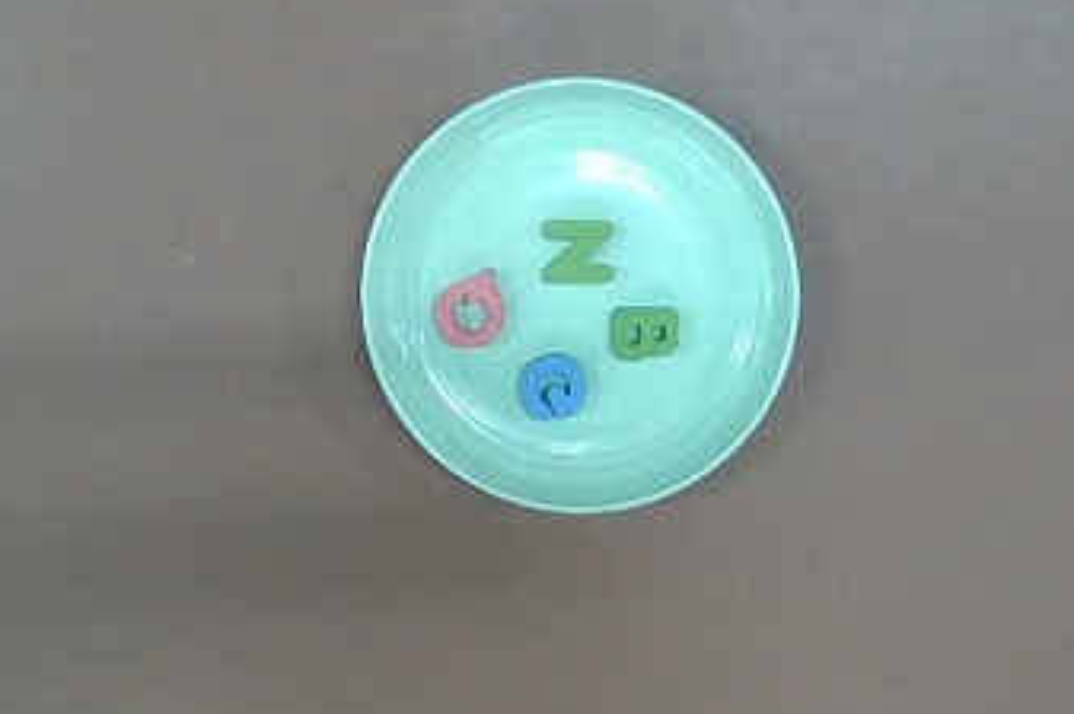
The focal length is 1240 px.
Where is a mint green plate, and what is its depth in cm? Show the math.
Position in the image: (578, 266)
Edge pixels: (361, 296), (798, 296)
Apparent span = 798 − 361 = 437 px
Physical span ≈ 19.8 cm
Depth = focal length × physical span / apparent span = 1240 × 19.8 / 437 = 56.2 cm
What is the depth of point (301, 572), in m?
0.607
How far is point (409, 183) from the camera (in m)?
0.556
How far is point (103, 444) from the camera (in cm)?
59.9
